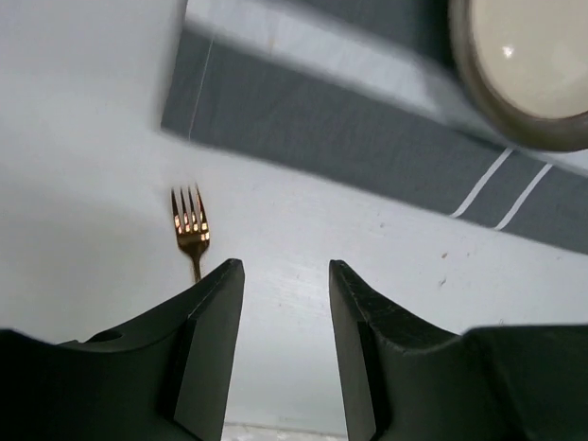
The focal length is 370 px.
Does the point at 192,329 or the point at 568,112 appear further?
the point at 568,112

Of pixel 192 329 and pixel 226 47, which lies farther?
pixel 226 47

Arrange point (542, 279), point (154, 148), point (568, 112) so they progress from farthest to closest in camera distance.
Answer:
point (542, 279)
point (568, 112)
point (154, 148)

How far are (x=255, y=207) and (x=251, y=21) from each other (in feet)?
0.41

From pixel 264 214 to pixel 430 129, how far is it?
14.3 cm

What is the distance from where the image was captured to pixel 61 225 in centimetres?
25.3

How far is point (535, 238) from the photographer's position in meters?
0.34

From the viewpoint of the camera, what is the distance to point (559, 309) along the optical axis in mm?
374

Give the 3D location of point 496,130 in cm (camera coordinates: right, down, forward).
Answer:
(15.0, -6.7, 27.1)

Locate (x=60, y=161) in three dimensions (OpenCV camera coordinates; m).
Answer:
(-0.152, -0.038, 0.241)

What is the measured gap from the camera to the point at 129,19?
22.5cm

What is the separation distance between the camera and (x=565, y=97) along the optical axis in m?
0.29

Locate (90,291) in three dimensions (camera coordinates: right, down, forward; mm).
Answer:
(-150, 52, 271)

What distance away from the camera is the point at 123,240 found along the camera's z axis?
0.26 metres

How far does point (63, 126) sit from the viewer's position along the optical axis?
0.772 feet

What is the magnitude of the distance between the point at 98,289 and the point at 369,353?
258 mm

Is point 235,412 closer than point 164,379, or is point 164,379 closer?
point 164,379

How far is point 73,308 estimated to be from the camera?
10.69 inches

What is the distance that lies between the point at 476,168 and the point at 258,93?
187mm

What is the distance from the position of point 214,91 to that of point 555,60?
0.26 m

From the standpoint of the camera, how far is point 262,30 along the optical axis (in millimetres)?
237

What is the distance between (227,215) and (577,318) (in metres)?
0.38

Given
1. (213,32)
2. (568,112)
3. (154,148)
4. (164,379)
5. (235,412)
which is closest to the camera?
(164,379)
